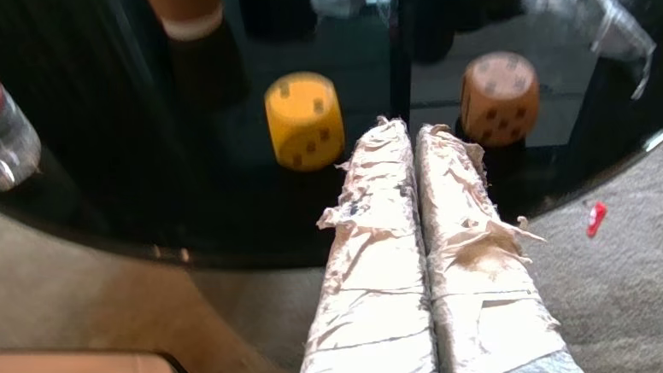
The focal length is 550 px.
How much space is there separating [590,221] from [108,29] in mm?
724

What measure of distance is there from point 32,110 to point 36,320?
19.00 inches

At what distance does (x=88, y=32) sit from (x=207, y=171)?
0.227m

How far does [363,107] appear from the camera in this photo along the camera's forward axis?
1.494 ft

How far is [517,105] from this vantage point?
0.385 metres

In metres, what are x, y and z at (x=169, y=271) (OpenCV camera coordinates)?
(-0.251, 0.132, 0.871)

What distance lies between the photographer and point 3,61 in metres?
0.524

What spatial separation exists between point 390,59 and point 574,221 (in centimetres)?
51.7

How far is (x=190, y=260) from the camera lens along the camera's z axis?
382 millimetres

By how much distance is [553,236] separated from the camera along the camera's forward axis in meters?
0.834

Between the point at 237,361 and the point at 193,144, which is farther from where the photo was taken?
the point at 237,361

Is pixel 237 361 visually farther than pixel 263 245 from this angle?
Yes

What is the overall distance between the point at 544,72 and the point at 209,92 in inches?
11.45

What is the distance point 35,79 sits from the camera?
19.92 inches

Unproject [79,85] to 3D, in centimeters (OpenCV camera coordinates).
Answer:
(-22.3, -8.9, 49.6)

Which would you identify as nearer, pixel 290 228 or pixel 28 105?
pixel 290 228

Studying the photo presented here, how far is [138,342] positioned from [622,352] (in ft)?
2.211

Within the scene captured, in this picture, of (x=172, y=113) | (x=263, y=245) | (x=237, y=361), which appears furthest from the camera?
(x=237, y=361)

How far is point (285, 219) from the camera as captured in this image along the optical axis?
0.393 metres

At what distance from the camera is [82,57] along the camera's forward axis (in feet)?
1.703

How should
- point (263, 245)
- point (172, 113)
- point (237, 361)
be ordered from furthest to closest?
1. point (237, 361)
2. point (172, 113)
3. point (263, 245)

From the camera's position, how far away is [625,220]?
838mm

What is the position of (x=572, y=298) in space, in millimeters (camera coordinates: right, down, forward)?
(348, 162, 773)
